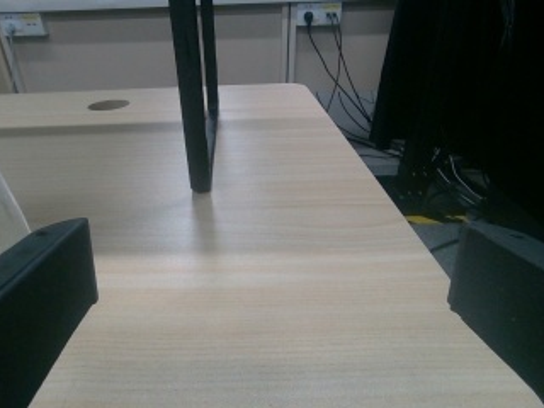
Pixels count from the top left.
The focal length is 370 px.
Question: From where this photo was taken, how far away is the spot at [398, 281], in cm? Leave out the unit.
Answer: 17.5

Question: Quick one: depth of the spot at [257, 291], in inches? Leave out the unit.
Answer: 6.6

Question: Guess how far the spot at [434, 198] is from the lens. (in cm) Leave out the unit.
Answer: 147.9

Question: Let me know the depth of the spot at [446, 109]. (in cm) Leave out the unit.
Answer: 134.8

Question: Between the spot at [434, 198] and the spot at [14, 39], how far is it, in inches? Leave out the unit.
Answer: 73.0

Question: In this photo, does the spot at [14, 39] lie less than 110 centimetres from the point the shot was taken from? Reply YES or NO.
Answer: NO

